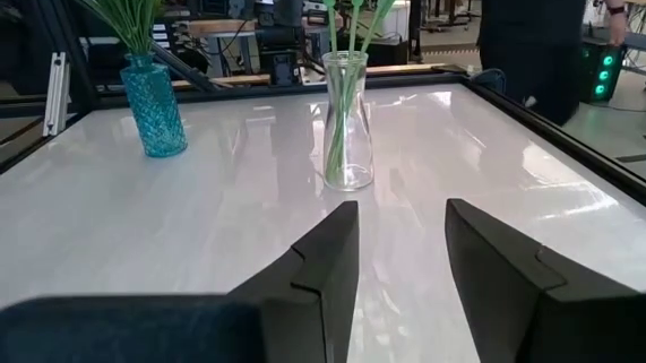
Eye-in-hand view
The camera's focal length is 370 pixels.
> Sanity check: how long is the blue vase at (153, 109) really?
[a] 9.1 inches
[b] 5.2 inches
[b] 5.2 inches
> From the camera, how far is the blue vase at (153, 109)?
[a] 18.3 inches
[b] 36.5 inches
[c] 9.1 inches
[a] 18.3 inches
